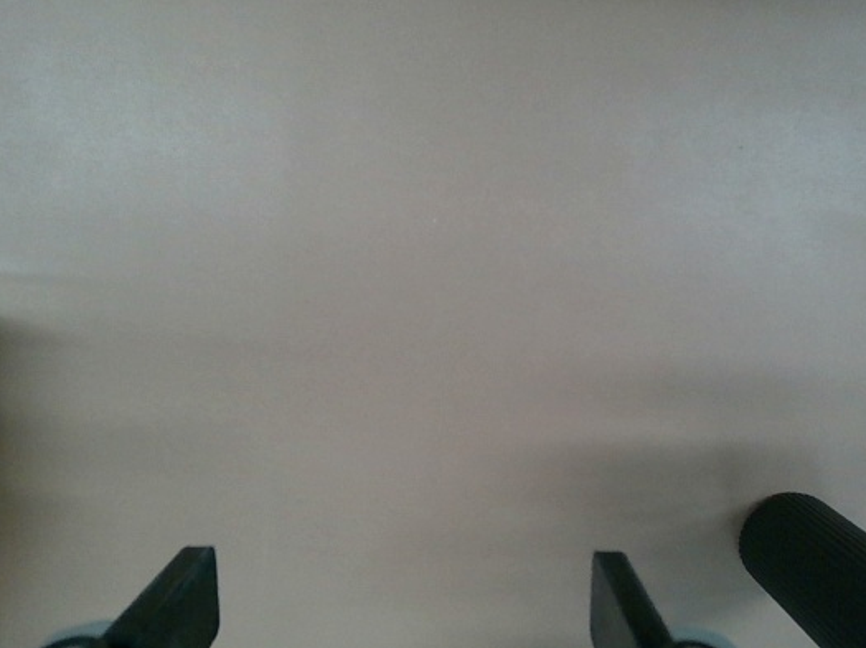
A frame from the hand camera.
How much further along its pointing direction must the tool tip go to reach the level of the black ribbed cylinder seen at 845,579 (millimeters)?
Around 277 mm forward.
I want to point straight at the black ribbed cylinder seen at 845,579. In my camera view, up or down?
It's down.
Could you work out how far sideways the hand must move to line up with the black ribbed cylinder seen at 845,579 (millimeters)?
Approximately 298 mm right.
